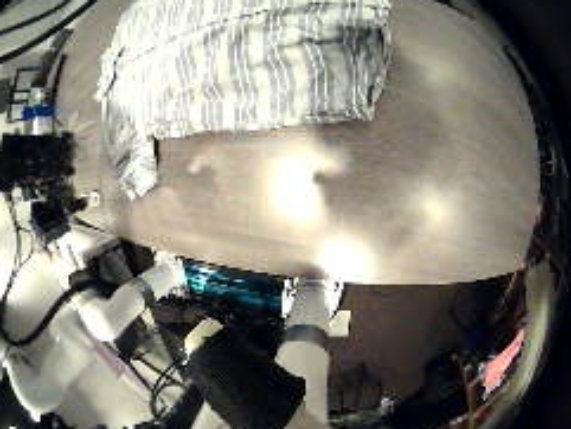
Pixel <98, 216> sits 414mm from the camera.
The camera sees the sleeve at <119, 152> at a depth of 311mm.
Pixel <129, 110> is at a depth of 277mm.
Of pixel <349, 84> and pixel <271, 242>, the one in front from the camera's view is pixel <349, 84>.
